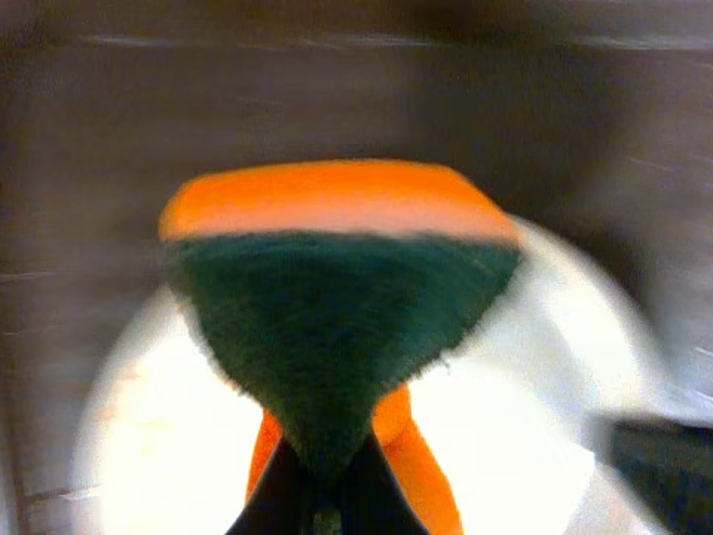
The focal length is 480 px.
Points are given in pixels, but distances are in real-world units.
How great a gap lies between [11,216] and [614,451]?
224mm

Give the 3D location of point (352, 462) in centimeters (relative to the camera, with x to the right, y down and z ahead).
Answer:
(-0.1, 2.9, 7.1)

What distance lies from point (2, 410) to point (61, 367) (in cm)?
2.6

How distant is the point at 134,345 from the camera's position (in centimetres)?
15.9

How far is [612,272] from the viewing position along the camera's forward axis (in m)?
0.180

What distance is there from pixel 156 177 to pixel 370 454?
0.119m

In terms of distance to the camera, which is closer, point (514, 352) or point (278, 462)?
point (278, 462)

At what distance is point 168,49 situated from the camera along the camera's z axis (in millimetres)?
149

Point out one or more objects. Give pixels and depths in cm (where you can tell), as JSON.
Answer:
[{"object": "blurred plate", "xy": [153, 431], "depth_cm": 16.3}, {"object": "orange sponge", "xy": [339, 297]}]

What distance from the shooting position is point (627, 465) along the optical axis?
17.5cm

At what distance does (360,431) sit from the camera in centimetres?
7.5

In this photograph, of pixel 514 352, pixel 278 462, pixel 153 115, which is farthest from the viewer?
pixel 514 352

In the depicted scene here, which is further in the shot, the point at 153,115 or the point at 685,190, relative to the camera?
the point at 685,190

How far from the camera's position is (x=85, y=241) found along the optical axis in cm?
15.2

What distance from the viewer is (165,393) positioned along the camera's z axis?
16.2 centimetres

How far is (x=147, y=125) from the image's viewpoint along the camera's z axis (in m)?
0.151

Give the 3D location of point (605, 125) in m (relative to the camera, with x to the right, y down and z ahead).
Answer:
(0.087, -0.050, 0.173)

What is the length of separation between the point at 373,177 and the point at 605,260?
0.297 feet
